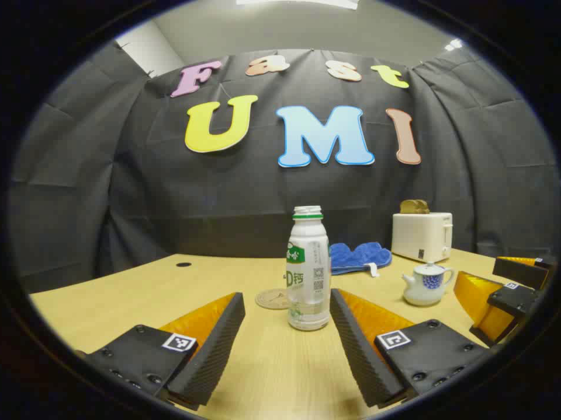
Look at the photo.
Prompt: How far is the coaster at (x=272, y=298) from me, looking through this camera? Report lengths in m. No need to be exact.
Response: Roughly 0.36 meters.

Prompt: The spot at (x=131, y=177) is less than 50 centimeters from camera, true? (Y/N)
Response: N

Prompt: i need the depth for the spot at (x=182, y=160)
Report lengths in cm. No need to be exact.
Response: Around 71 centimeters.

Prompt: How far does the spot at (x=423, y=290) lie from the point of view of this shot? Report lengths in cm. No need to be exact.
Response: It's roughly 22 centimeters from the lens.

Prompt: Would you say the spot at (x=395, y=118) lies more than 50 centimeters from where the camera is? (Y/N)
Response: Y

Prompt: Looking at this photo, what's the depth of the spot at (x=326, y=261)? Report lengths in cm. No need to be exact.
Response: The camera is 23 centimeters from the spot at (x=326, y=261).

